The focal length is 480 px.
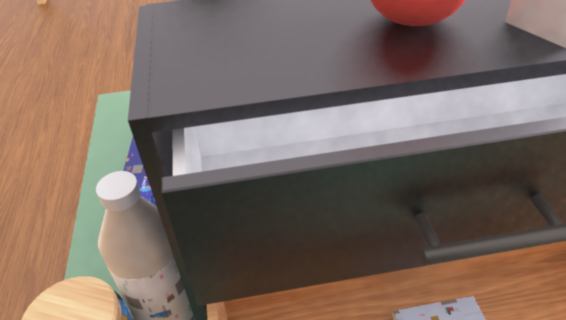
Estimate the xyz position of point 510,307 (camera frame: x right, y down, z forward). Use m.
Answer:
(0.224, 0.146, 0.475)

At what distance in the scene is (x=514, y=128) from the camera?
286mm

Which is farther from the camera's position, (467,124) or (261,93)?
(467,124)

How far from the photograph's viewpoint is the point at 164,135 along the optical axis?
34.7 cm

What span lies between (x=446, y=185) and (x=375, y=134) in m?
0.174

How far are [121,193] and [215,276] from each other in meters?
0.098

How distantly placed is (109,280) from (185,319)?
0.123 metres

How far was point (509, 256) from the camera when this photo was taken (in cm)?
50.3

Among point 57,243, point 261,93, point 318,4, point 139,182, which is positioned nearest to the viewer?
point 261,93

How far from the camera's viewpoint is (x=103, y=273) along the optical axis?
542 mm

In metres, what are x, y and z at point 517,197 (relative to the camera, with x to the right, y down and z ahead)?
(0.155, 0.025, 0.319)

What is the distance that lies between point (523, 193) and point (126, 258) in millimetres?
294

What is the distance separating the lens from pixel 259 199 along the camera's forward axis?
27.8cm

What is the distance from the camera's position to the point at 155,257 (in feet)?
1.273

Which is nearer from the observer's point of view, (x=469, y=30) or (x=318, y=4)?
(x=469, y=30)

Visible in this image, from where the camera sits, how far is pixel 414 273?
0.493 metres

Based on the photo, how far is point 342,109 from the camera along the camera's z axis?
1.461 ft

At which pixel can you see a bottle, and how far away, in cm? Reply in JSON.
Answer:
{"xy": [139, 252], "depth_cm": 38.1}
